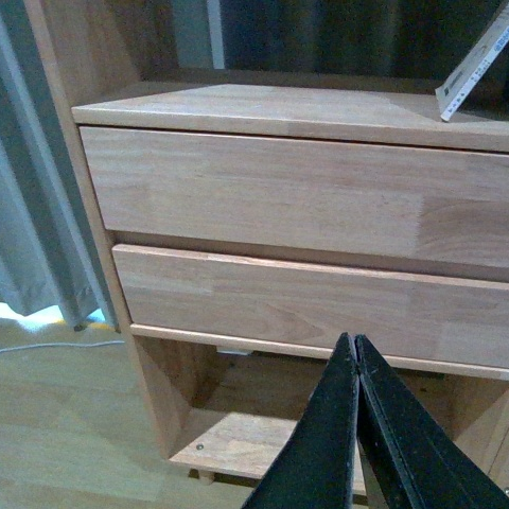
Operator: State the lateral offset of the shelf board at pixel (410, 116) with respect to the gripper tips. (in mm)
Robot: 97 right
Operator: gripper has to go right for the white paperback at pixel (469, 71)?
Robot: Yep
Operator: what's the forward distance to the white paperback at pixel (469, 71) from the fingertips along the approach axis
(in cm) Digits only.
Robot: 38.8
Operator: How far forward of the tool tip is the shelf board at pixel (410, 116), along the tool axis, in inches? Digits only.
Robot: 15.3
